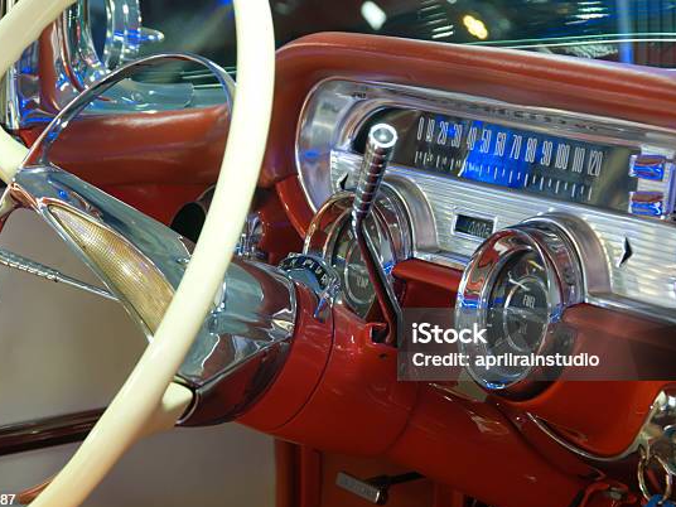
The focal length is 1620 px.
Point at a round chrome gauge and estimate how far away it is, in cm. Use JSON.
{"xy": [518, 305], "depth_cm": 107.9}
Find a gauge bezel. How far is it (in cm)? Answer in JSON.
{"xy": [555, 295], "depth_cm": 102.9}
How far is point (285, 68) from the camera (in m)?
1.215
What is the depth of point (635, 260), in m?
1.013
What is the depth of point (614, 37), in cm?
117.0
